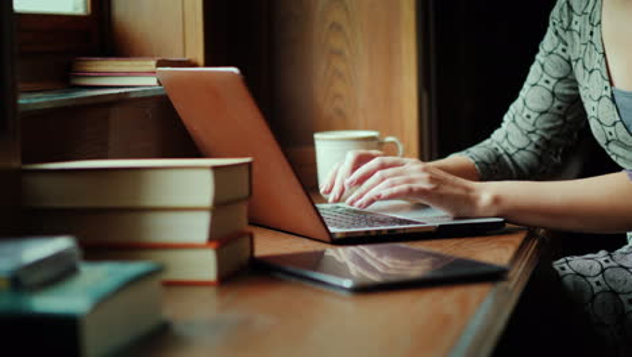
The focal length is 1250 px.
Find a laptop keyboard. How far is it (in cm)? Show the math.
Position in the image: (358, 218)
Endpoints: (320, 214), (419, 223)
Span in pixels = √((419 - 320)² + (223 - 214)²) = 99 px
Actual span ≈ 11.0 cm
Distance = focal length · actual span / span in pixels = 1250 · 11.0 / 99 = 138.9 cm
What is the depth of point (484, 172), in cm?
174.4
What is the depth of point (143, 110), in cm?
158.7
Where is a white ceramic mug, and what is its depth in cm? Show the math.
Position in the image: (345, 145)
Endpoints: (316, 154), (395, 137)
Span in pixels = √((395 - 316)² + (154 - 137)²) = 81 px
Actual span ≈ 10.6 cm
Distance = focal length · actual span / span in pixels = 1250 · 10.6 / 81 = 163.6 cm
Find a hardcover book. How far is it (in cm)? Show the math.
Position in the image: (135, 183)
Endpoints: (22, 185), (249, 180)
Span in pixels = √((249 - 22)² + (185 - 180)²) = 227 px
Actual span ≈ 20.6 cm
Distance = focal length · actual span / span in pixels = 1250 · 20.6 / 227 = 113.4 cm
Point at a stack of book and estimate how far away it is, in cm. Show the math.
Position in the image: (149, 212)
Endpoints: (22, 194), (246, 226)
Span in pixels = √((246 - 22)² + (226 - 194)²) = 226 px
Actual span ≈ 20.6 cm
Distance = focal length · actual span / span in pixels = 1250 · 20.6 / 226 = 113.9 cm
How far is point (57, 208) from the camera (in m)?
1.152
